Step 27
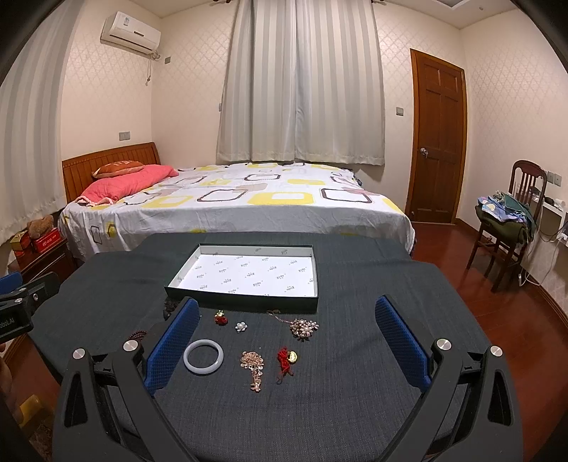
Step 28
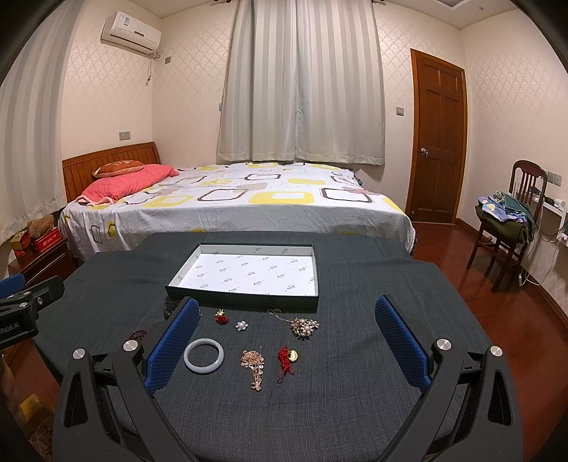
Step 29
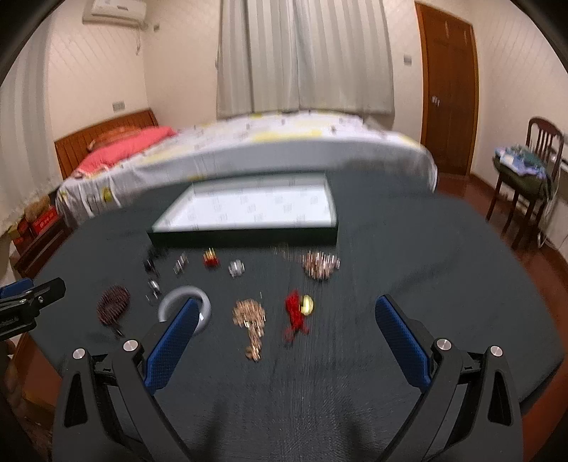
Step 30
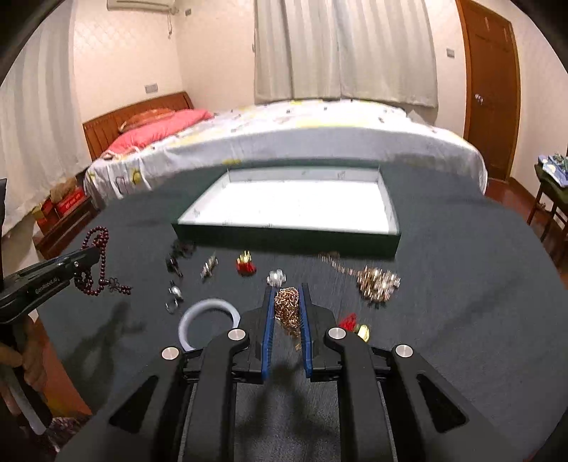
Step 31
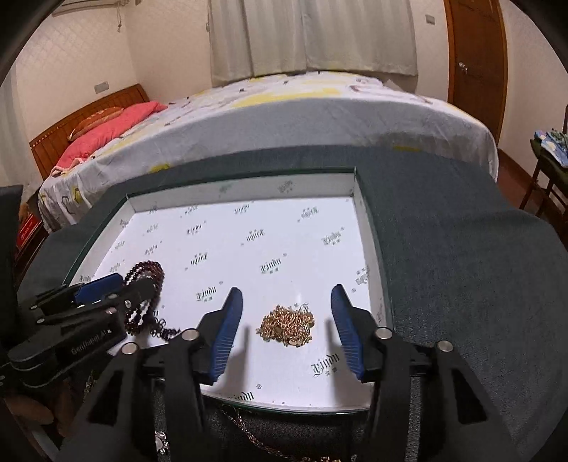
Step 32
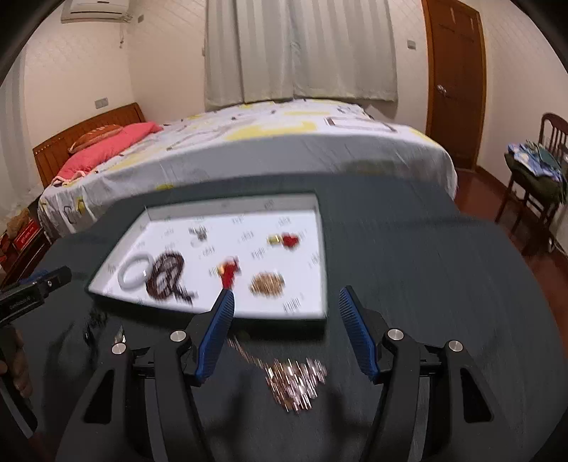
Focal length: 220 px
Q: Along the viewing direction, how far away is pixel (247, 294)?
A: It's roughly 230 mm from the lens.
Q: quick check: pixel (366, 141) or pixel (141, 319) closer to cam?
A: It looks like pixel (141, 319) is nearer.
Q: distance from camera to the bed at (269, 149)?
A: The bed at (269, 149) sits about 503 mm away.
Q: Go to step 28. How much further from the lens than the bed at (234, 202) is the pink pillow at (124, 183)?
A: by 331 mm
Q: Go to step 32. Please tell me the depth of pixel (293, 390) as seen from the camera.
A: That's 140 mm.
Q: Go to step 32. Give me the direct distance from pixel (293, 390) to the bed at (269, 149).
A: They're about 497 mm apart.
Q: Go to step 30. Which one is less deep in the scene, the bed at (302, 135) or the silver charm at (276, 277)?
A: Closer: the silver charm
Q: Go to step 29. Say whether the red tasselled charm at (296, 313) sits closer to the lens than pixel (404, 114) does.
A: Yep.
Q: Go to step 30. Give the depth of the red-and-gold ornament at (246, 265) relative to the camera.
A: Somewhere near 253 mm.
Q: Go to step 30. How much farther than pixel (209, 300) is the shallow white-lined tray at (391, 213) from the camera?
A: Roughly 60 mm farther from the camera.
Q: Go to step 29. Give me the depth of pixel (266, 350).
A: It's roughly 195 mm from the lens.
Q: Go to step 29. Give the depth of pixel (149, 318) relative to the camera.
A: 226 mm.
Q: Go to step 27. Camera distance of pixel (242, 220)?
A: 801 mm or so.
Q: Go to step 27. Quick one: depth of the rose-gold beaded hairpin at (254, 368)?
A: Its depth is about 292 mm.
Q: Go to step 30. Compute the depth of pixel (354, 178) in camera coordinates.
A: Approximately 405 mm.
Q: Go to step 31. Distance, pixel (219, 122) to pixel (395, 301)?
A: Estimated: 452 mm.
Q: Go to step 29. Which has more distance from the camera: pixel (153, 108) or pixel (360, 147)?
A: Pixel (153, 108), I'd say.
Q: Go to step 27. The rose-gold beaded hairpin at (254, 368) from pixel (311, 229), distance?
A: Looks like 565 mm.
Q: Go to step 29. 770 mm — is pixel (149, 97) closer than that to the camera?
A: Nope.
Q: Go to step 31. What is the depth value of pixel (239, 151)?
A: About 420 mm from the camera.
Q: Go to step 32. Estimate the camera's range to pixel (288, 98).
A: I'd estimate 1530 mm.
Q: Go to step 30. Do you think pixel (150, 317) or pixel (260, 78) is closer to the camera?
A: The closer one is pixel (150, 317).
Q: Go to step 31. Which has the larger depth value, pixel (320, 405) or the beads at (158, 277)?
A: the beads at (158, 277)
